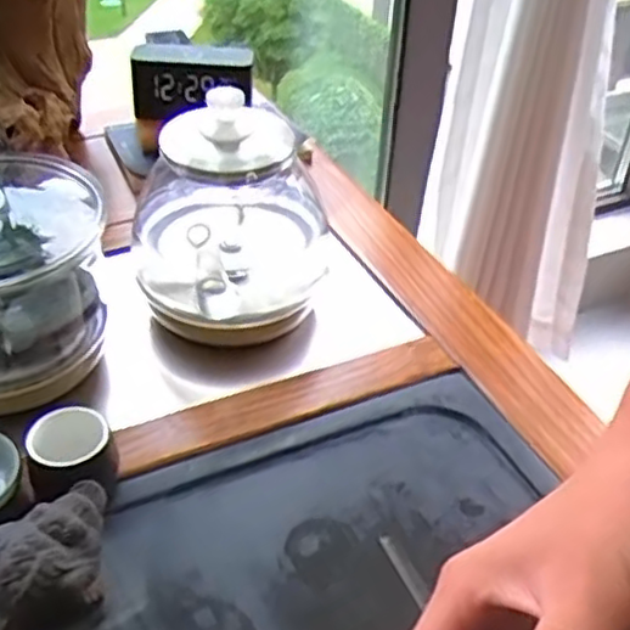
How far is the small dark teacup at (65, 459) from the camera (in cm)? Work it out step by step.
Edge pixels: (57, 408), (57, 498)
Actual size ≈ 5.2 cm
Size in pixels = 498 - 408 = 90 px
Focal length ≈ 800 px
Depth = focal length × actual size / size in pixels = 800 × 5.2 / 90 = 46.2 cm
